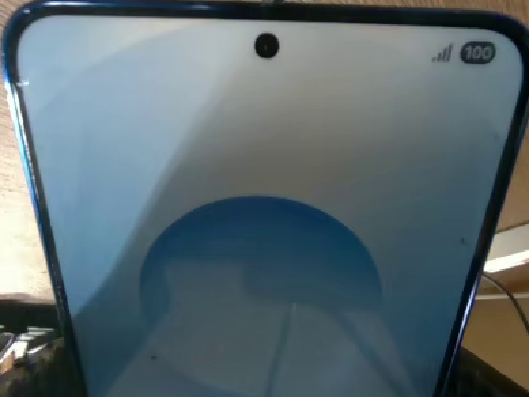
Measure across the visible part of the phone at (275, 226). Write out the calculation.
Actual size ≈ 7.4 cm
Endpoints: (40, 226), (495, 226)
Size in pixels = 495 − 40 = 455 px
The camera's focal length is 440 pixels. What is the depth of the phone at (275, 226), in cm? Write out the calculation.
Depth = focal length × actual size ÷ size in pixels = 440 × 7.4 ÷ 455 = 7.2 cm
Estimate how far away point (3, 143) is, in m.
0.19
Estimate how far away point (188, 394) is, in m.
0.09
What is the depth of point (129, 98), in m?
0.06
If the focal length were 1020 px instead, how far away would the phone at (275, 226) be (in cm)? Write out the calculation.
Depth = focal length × actual size ÷ size in pixels = 1020 × 7.4 ÷ 455 = 16.6 cm
